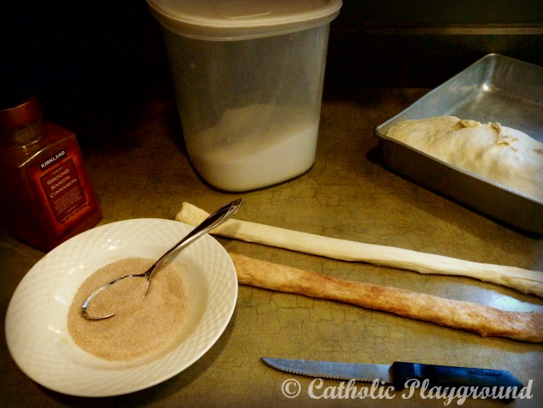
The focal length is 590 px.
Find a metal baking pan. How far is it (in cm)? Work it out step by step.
Pixel: (484, 105)
Edge pixels: (460, 202), (499, 55)
Size in pixels = sqrt((499 - 460)^2 + (202 - 55)^2) = 152 px
Actual size ≈ 19.6 cm
Depth = focal length * actual size / size in pixels = 590 * 19.6 / 152 = 76.1 cm
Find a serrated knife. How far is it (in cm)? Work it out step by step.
Pixel: (399, 372)
Edge pixels: (264, 359), (520, 382)
Size in pixels = sqrt((520 - 264)^2 + (382 - 359)^2) = 257 px
Actual size ≈ 20.8 cm
Depth = focal length * actual size / size in pixels = 590 * 20.8 / 257 = 47.8 cm
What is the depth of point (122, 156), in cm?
71.7
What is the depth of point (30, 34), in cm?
74.1
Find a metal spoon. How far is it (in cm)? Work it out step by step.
Pixel: (175, 248)
Edge pixels: (83, 315), (240, 201)
Size in pixels = sqrt((240 - 83)^2 + (315 - 201)^2) = 194 px
Actual size ≈ 17.9 cm
Depth = focal length * actual size / size in pixels = 590 * 17.9 / 194 = 54.4 cm
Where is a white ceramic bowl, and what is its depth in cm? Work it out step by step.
Pixel: (68, 275)
Edge pixels: (7, 345), (233, 268)
Size in pixels = sqrt((233 - 7)^2 + (345 - 268)^2) = 239 px
Actual size ≈ 19.9 cm
Depth = focal length * actual size / size in pixels = 590 * 19.9 / 239 = 49.1 cm
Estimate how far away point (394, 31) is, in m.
0.789
